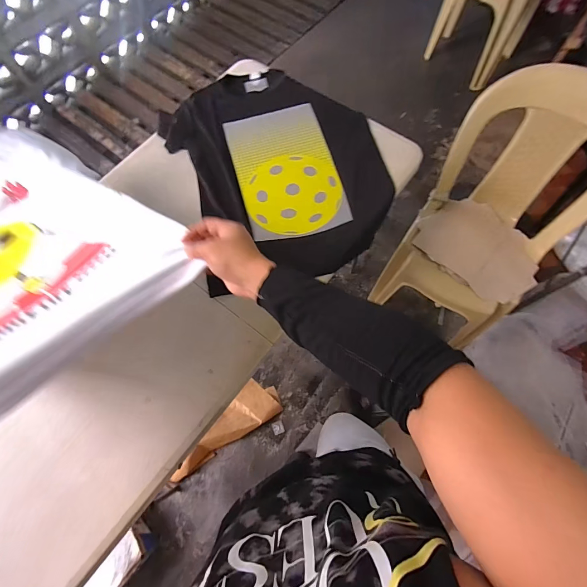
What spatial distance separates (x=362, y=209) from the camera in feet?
2.54

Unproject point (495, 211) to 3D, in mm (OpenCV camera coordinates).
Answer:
(693, -281, 1134)

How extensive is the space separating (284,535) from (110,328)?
303mm

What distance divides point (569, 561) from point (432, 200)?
1.16 metres

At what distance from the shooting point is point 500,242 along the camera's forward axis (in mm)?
1109

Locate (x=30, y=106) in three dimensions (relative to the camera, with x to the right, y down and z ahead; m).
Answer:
(-1.652, -1.174, 2.077)

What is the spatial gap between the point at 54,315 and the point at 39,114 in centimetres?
246.4

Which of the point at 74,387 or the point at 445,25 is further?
the point at 445,25

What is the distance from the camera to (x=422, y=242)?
109.3 centimetres

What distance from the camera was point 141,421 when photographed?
2.010ft

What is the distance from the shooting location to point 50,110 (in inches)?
86.24

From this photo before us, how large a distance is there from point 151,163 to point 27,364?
0.64 metres

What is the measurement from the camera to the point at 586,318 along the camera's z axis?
1.44 metres

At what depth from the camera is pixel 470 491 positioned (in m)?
0.20

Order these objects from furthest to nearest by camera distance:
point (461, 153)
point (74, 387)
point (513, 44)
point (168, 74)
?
point (168, 74), point (513, 44), point (461, 153), point (74, 387)

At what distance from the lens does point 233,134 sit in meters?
0.87

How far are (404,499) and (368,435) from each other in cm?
27.5

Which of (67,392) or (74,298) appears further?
(67,392)

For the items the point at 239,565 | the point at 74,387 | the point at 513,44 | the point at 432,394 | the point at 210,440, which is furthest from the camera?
the point at 513,44

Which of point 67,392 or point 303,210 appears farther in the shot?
point 303,210

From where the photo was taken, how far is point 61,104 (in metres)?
2.21

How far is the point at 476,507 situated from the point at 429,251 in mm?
978

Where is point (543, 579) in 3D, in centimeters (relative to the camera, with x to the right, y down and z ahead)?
(11.9, 13.5, 15.6)
